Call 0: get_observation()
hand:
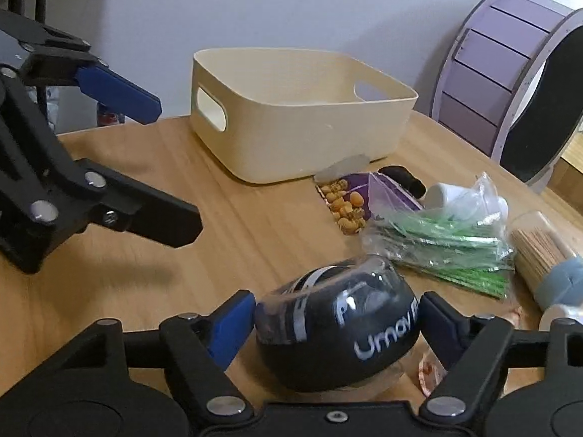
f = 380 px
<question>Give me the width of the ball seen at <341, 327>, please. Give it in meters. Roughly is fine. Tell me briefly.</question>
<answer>roughly 0.06 meters</answer>
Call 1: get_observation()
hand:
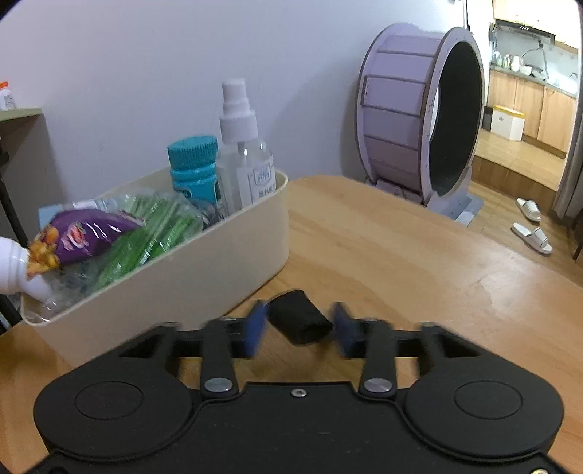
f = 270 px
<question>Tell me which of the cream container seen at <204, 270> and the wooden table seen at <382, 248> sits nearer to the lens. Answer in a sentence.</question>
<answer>The cream container is closer to the camera.</answer>
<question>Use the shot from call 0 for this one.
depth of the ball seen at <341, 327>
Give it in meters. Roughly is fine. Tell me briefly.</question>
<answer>Around 0.12 meters.</answer>
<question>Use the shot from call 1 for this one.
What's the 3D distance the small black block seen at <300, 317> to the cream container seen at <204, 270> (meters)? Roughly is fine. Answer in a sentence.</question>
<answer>They're about 0.06 meters apart.</answer>
